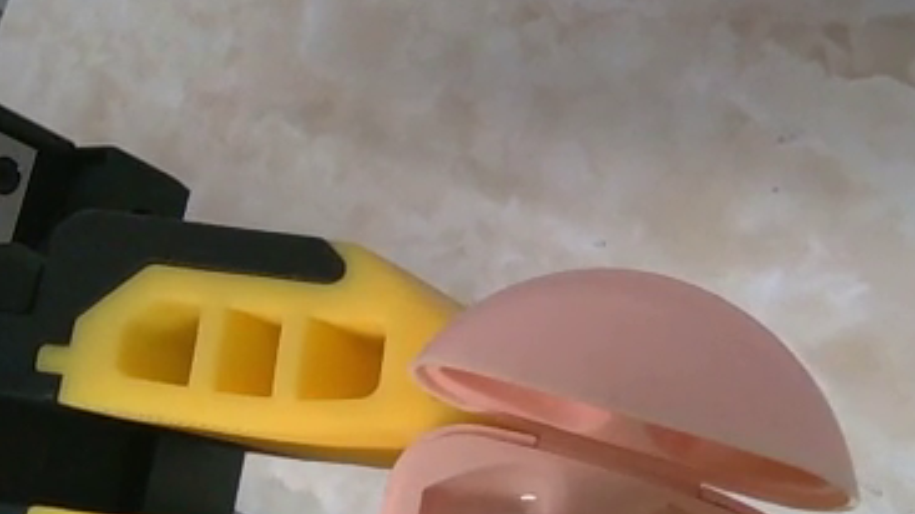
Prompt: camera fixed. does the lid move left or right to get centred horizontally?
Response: left

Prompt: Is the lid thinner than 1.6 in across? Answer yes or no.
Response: yes

